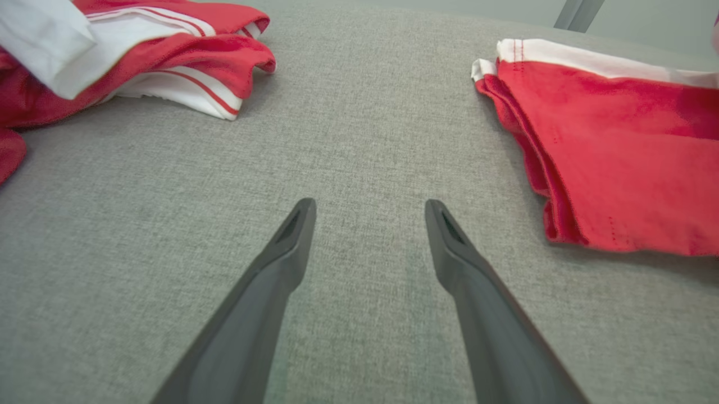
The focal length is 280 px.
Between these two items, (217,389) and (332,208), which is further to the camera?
(332,208)

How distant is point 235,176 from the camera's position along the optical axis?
0.143 meters

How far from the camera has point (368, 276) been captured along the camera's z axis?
0.380ft

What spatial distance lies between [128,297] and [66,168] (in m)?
0.097

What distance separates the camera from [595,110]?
0.532 ft

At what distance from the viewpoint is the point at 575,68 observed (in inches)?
6.93

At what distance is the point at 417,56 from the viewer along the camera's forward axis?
0.721 feet

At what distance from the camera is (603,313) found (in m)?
0.108

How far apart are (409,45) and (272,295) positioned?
23.3 centimetres

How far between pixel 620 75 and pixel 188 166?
279 mm

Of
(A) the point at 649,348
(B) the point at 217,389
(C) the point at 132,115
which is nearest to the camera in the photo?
(B) the point at 217,389

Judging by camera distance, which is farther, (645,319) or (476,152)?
(476,152)

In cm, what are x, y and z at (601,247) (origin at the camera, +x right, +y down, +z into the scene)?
(9.4, 2.1, 10.3)

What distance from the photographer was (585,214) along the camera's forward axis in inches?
4.28

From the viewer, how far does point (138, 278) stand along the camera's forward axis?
114 mm

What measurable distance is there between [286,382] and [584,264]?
13.4 centimetres

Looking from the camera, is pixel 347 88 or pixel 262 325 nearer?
pixel 262 325

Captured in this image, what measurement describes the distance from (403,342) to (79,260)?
145mm

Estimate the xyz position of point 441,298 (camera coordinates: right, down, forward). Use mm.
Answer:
(34, 43, 111)

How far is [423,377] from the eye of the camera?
9.8cm

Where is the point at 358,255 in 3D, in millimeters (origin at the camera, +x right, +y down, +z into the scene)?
(0, 27, 121)

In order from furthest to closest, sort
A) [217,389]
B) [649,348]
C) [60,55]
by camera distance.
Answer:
[60,55] > [649,348] > [217,389]

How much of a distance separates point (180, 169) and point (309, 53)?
0.448 feet
